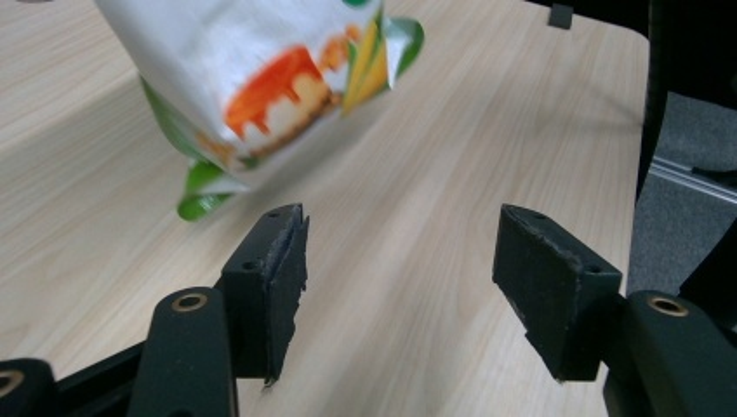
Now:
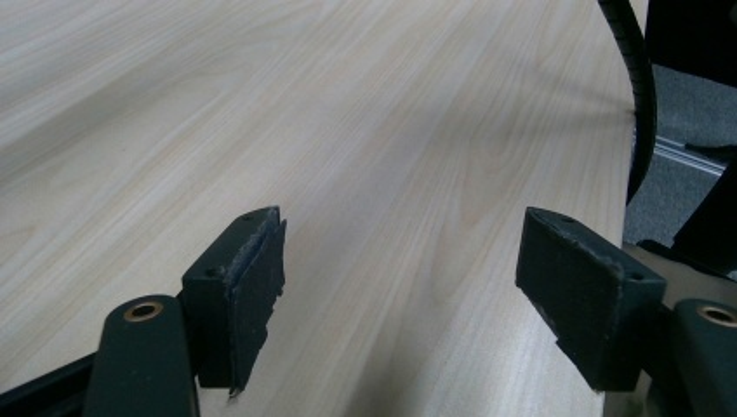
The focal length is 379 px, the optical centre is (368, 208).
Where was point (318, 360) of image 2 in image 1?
out of view
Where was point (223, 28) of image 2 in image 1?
hidden
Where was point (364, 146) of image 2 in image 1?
[361, 229]
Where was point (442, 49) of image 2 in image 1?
[441, 115]
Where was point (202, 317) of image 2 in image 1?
on the gripper
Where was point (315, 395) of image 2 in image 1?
out of view
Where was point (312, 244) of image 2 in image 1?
[306, 342]
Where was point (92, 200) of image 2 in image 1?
[89, 293]
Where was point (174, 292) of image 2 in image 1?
hidden
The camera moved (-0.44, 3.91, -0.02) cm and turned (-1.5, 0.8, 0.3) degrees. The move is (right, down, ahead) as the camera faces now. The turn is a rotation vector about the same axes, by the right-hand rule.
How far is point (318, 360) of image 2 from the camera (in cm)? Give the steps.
Same point in image 1: out of view, so can't triangulate
Depth ≈ 13.9 cm
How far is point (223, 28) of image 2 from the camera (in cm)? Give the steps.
Same point in image 1: hidden, so can't triangulate
Depth ≈ 26.2 cm
